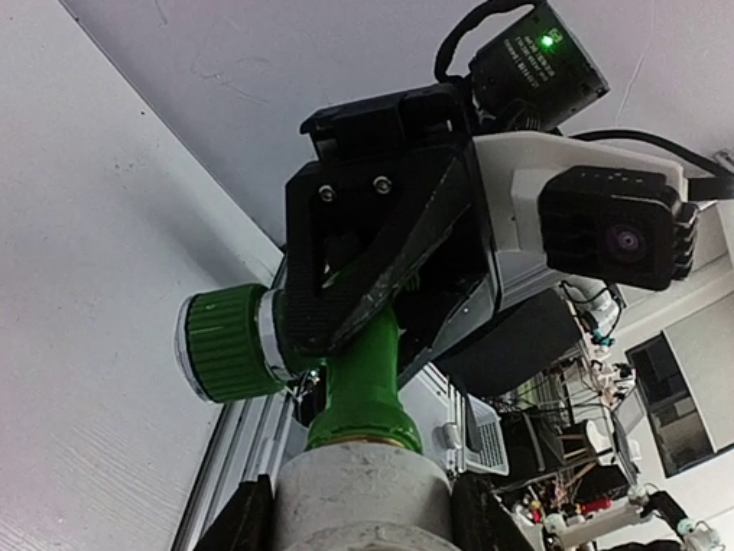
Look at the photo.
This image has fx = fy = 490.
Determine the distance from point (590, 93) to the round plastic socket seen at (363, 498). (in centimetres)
21.2 centimetres
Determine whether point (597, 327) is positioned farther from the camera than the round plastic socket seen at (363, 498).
yes
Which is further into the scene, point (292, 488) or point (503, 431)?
point (503, 431)
